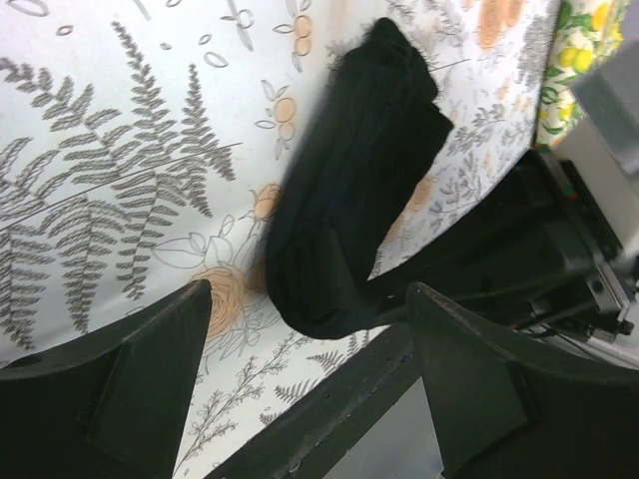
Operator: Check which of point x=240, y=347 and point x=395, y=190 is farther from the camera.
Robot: point x=395, y=190
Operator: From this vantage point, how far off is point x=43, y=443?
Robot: 0.061 m
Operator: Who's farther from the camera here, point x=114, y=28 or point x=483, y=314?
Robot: point x=483, y=314
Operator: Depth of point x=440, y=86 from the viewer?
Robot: 0.271 m
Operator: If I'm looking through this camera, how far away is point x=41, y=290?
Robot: 0.132 m
